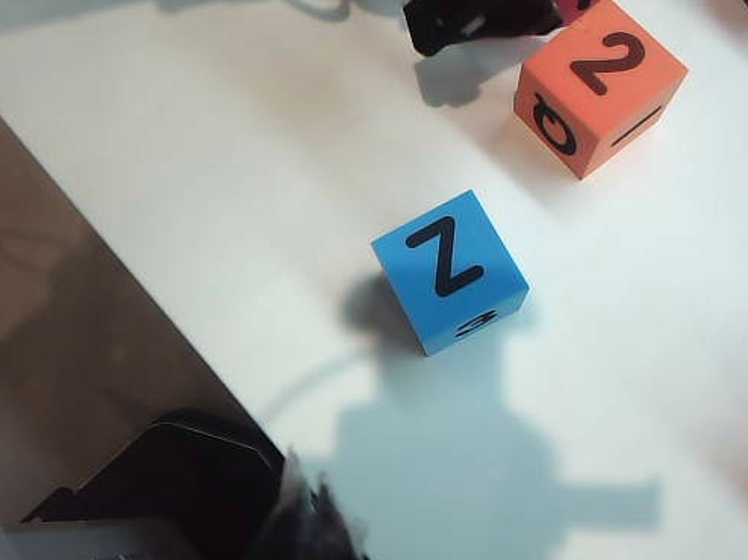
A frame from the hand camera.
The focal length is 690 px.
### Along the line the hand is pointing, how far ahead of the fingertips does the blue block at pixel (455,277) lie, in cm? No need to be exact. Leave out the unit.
17

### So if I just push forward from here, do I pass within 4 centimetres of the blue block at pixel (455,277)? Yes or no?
no

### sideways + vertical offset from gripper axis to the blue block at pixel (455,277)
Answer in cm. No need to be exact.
4 to the right, 8 down

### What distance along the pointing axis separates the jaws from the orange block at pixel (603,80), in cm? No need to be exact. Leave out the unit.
23

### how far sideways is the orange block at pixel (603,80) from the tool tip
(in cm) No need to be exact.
10 to the right

